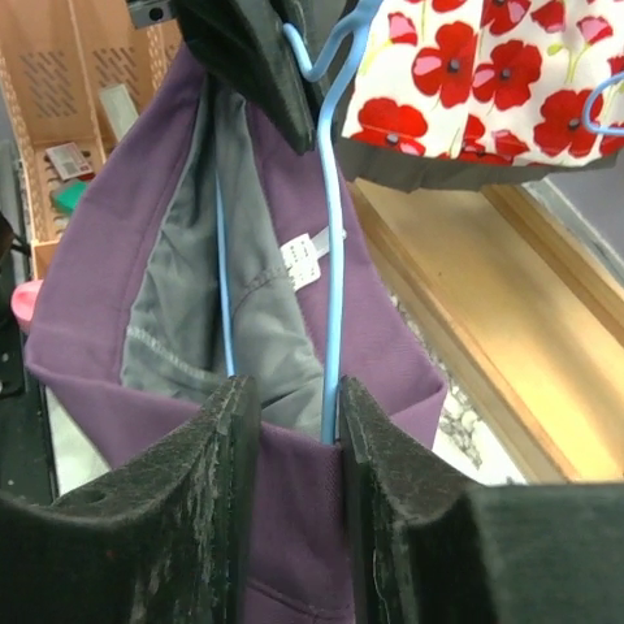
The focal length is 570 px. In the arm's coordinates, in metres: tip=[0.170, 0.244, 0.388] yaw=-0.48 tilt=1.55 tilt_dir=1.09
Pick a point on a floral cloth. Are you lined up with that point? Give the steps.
Floral cloth: at (481, 72)
Spot straight below the gripper: below the image
Gap right in the image ~ 0.158 m
Gap up in the image ~ 0.377 m
Image right, in the arm's axes = (cos(yaw), sin(yaw)) = (cos(-0.48), sin(-0.48)) = (0.887, -0.462)
Image up, in the arm's axes = (-sin(yaw), cos(yaw)) = (0.462, 0.887)
Move = gap right * image right + gap up * image up = 0.158 * (0.887, -0.462) + 0.377 * (0.462, 0.887) = (0.314, 0.261) m
Target = tip + move = (0.170, 0.244) + (0.314, 0.261) = (0.484, 0.505) m
Length of the move = sqrt(0.314**2 + 0.261**2) = 0.408 m
Lined up (within 0.02 m)? 0.408 >= 0.02, so no
